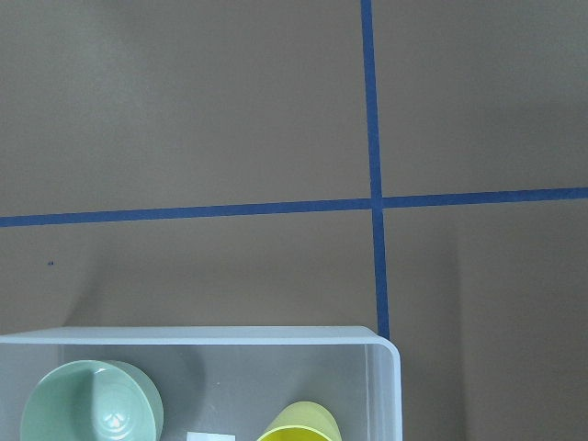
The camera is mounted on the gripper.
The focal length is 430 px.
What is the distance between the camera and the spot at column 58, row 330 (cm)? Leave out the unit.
36.8
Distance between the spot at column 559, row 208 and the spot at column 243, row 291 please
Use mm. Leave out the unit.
287
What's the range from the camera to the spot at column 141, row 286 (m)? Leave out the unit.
0.403
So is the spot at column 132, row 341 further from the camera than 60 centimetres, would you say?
No.
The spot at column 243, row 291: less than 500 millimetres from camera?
Yes.
